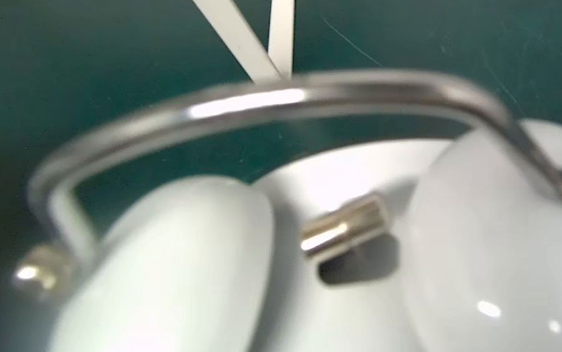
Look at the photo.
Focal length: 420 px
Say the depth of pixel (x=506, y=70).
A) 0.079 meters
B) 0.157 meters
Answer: B)
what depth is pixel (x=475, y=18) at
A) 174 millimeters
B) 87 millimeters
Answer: A)
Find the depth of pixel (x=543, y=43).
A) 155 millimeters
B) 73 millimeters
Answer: A)
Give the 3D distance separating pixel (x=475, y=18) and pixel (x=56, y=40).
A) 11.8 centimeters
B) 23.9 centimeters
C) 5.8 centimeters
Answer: B)
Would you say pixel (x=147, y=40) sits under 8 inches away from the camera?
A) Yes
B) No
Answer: B)
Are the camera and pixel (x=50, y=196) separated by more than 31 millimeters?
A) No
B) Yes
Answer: B)
